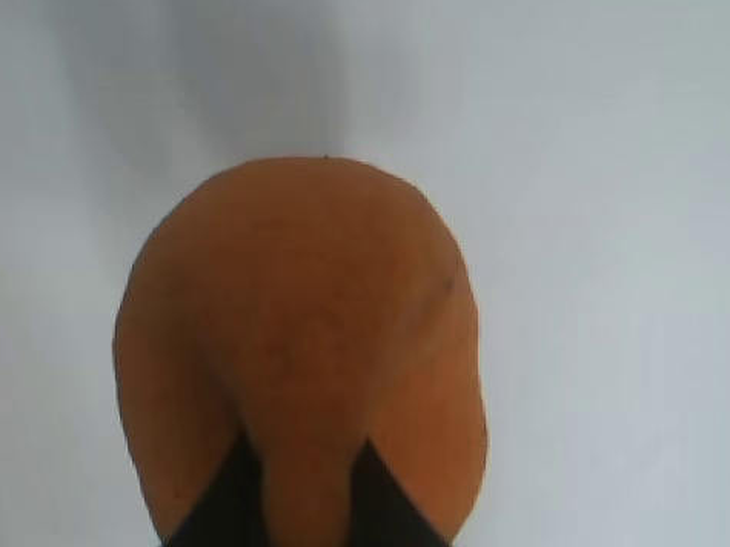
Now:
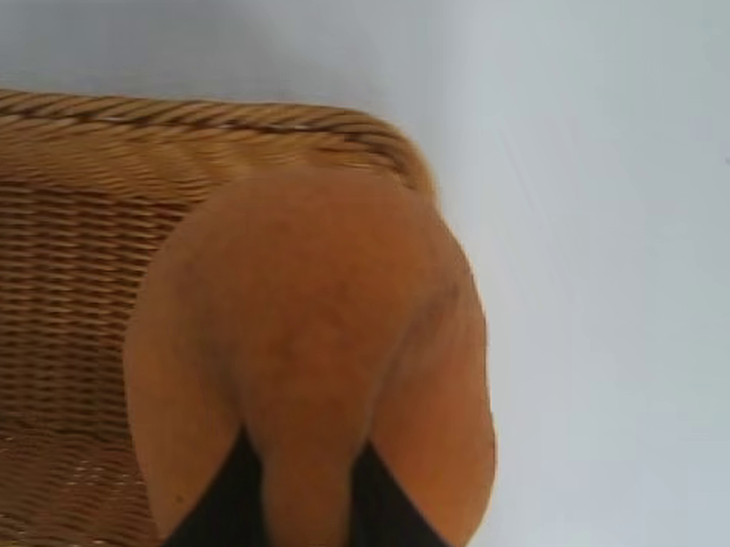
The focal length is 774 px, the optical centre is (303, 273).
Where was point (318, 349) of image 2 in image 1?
moved
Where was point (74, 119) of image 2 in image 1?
out of view
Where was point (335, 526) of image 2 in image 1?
on the gripper
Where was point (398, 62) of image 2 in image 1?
out of view
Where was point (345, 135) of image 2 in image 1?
out of view
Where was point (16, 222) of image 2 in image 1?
out of view
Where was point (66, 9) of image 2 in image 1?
out of view
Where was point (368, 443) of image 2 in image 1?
on the gripper
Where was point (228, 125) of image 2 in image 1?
out of view
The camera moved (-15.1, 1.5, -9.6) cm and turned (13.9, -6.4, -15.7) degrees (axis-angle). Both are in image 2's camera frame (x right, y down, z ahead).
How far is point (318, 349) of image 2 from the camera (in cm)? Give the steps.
Same point in image 1: it moved, so can't triangulate
Depth by eye ≈ 10.2 cm
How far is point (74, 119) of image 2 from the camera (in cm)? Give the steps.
Same point in image 1: out of view, so can't triangulate
Depth by eye ≈ 28.6 cm
